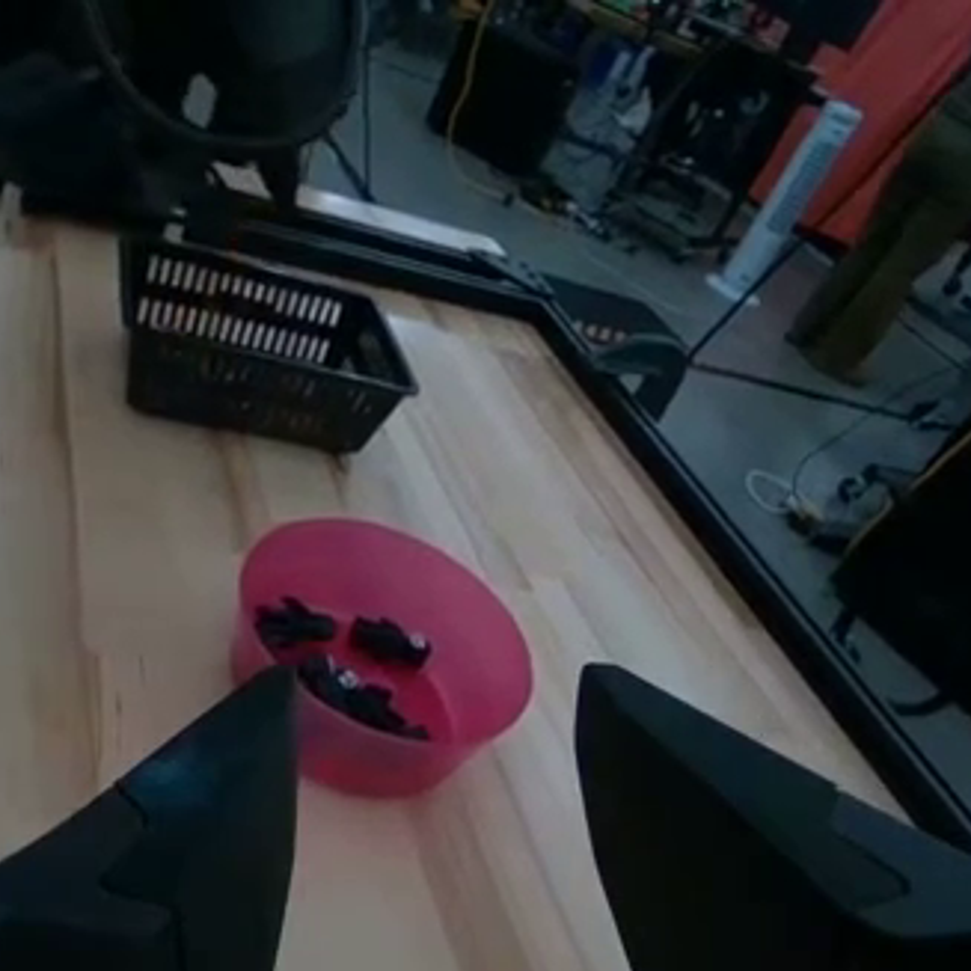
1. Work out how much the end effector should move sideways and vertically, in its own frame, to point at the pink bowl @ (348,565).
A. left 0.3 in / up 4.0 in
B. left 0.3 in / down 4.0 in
B
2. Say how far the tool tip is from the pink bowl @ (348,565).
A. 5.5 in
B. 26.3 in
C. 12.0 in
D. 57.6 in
C
